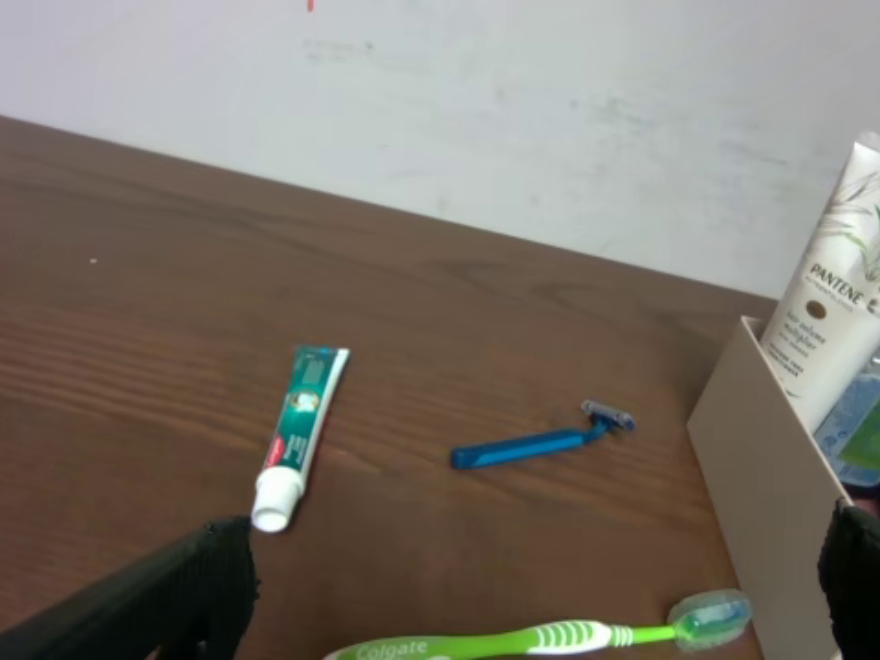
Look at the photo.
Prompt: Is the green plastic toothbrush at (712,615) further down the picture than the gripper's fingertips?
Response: yes

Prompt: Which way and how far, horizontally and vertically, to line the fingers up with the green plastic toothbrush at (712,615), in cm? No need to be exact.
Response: 8 centimeters right, then 16 centimeters down

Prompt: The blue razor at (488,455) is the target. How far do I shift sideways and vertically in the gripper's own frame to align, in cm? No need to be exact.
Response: 2 centimeters left, then 14 centimeters down

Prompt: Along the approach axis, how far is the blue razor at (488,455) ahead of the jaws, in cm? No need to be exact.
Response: 20 centimeters

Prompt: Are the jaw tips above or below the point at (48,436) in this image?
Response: below

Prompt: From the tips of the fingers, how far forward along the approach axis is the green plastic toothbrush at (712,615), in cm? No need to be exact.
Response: 11 centimeters

